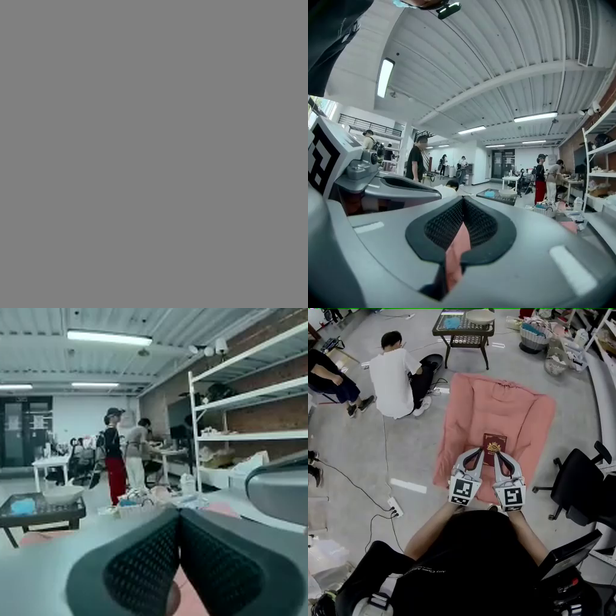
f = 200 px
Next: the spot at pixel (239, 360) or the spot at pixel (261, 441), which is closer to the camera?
the spot at pixel (239, 360)
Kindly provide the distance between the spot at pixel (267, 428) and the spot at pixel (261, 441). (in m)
It comes to 0.19 meters.
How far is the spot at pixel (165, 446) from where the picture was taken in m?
The depth is 4.49 meters.
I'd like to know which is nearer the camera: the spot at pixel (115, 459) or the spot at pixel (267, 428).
The spot at pixel (267, 428), by the look of it.
